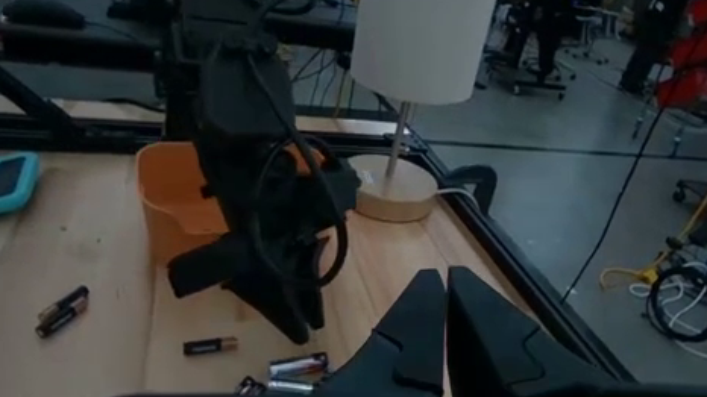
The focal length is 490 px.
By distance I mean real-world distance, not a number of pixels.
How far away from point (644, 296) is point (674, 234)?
0.803m

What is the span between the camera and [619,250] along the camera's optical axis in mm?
2380

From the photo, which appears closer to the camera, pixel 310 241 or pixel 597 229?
pixel 310 241

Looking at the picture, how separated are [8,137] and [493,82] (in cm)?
457.1

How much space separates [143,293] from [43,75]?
68.5cm

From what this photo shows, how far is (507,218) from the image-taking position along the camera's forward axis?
8.157 ft

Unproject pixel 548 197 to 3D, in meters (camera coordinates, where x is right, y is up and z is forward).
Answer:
(1.129, 0.004, 2.777)

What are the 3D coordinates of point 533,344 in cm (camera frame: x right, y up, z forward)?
(2.5, -2.1, 6.7)

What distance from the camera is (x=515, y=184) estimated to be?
286.9 cm

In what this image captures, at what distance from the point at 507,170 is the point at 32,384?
9.641 feet

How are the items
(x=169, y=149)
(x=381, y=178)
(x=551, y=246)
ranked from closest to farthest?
(x=169, y=149)
(x=381, y=178)
(x=551, y=246)

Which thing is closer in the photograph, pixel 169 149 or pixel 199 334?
pixel 199 334

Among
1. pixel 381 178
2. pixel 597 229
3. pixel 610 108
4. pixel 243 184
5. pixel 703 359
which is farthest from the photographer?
pixel 610 108

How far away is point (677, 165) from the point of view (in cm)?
359.5

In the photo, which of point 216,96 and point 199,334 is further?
point 199,334

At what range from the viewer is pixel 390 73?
558 millimetres

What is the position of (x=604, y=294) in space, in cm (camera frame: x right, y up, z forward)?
(107.3, -41.1, 202.6)

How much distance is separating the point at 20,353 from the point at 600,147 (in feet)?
13.026

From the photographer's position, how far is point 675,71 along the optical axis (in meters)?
3.397

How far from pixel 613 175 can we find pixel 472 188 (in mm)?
2960

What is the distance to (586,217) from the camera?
2636 millimetres

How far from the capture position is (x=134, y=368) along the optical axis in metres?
0.393

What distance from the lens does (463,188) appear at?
725 millimetres
